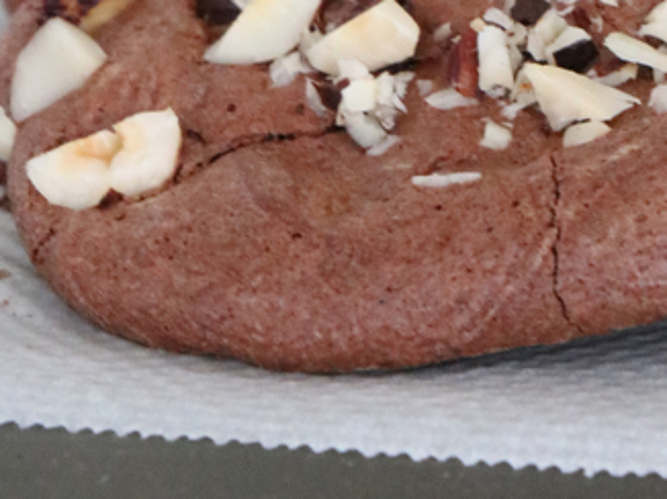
physical length of the white nut piece at (x=109, y=162) (mm): 13
range to the large chocolate cookie at (x=508, y=64) (mm): 258
